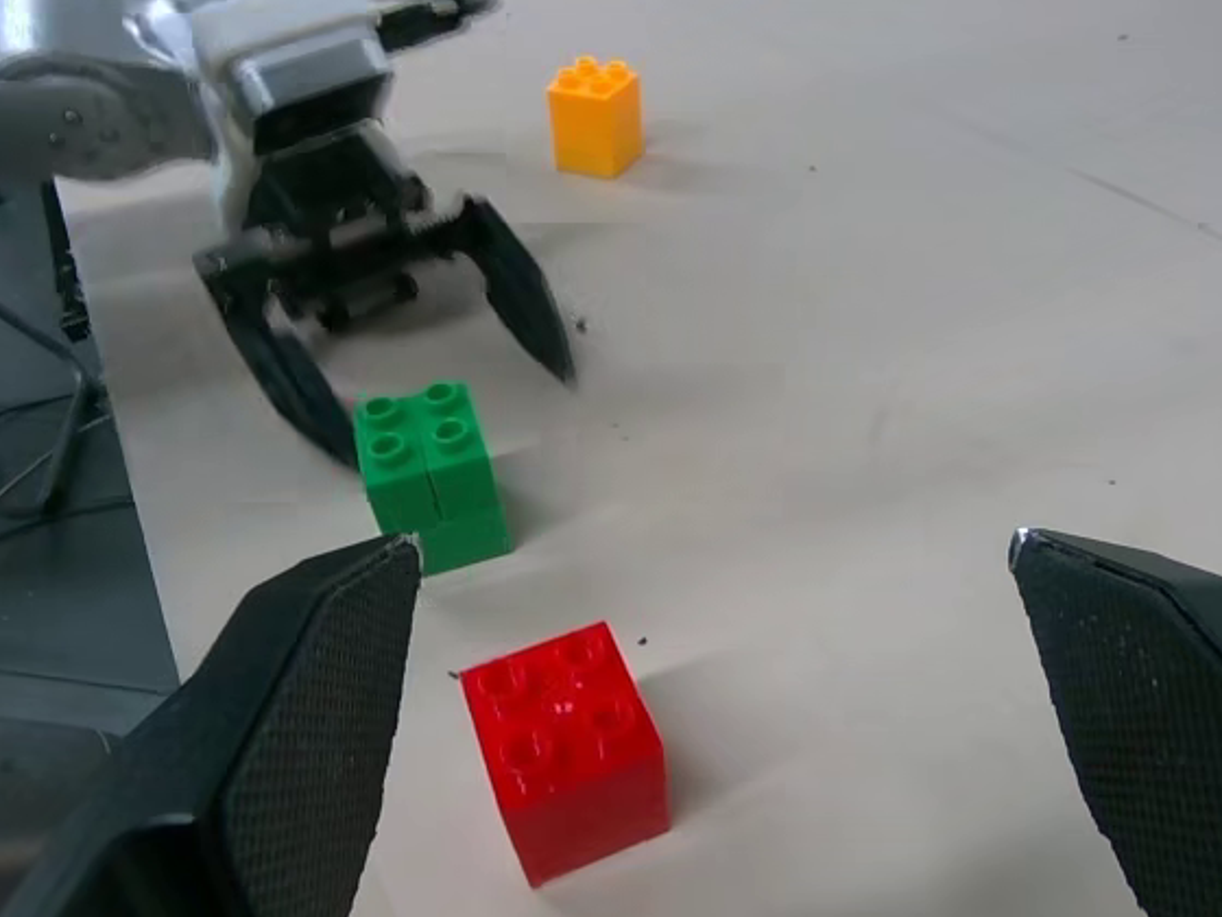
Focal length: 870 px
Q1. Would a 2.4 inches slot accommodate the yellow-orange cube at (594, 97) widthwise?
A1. yes

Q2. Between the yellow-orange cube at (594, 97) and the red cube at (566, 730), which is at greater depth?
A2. yellow-orange cube

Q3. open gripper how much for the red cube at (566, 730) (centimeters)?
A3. 2.9

